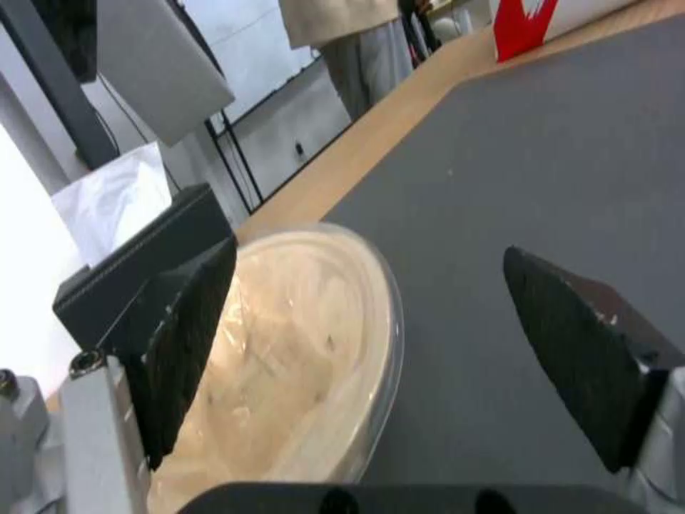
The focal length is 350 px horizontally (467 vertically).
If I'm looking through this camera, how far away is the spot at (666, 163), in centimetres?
21.8 cm
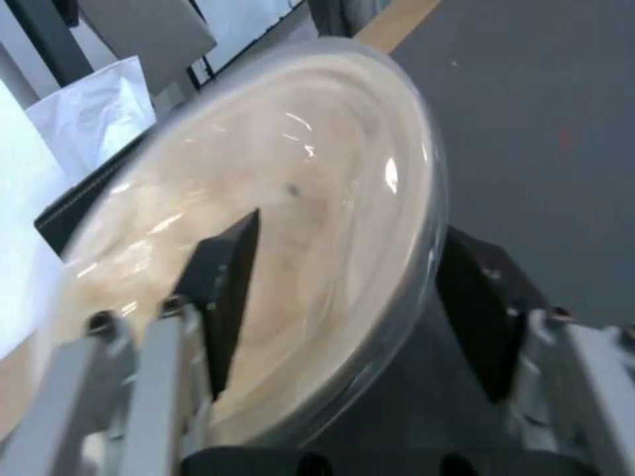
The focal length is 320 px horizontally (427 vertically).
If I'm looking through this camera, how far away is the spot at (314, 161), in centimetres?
15.6 cm
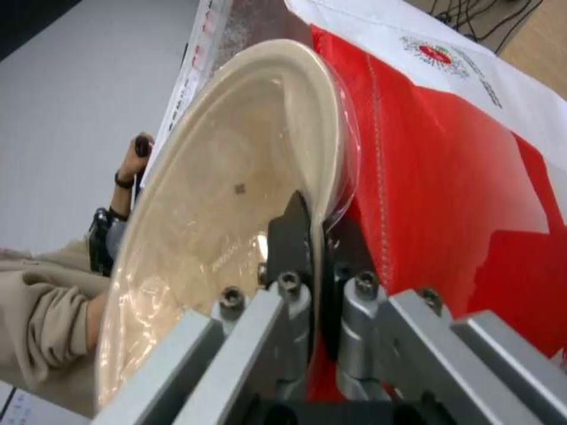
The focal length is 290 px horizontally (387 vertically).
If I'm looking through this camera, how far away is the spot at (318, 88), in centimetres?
13.2 cm
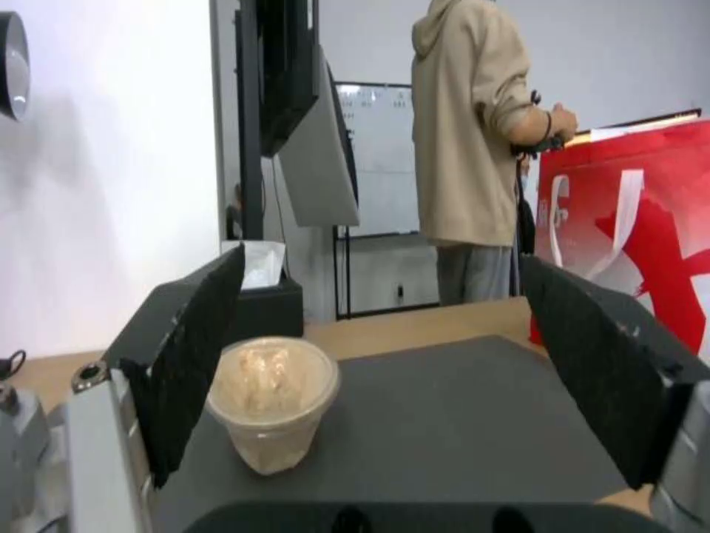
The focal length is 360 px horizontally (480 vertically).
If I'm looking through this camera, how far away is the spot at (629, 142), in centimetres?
51.2 cm
